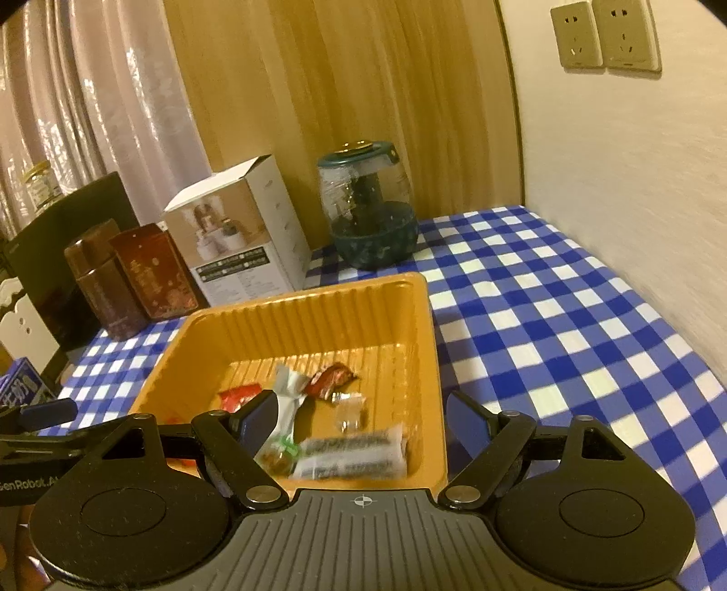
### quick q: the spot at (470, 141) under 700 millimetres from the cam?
yes

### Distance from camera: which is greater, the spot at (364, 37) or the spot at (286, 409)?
the spot at (364, 37)

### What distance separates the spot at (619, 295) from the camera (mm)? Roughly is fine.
309 millimetres

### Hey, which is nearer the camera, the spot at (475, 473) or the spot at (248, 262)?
the spot at (475, 473)

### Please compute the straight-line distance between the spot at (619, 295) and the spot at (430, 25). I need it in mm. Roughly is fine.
463 millimetres

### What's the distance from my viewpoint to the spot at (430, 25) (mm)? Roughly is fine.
368 millimetres

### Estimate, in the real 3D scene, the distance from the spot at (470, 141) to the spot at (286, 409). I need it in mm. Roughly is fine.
484 millimetres

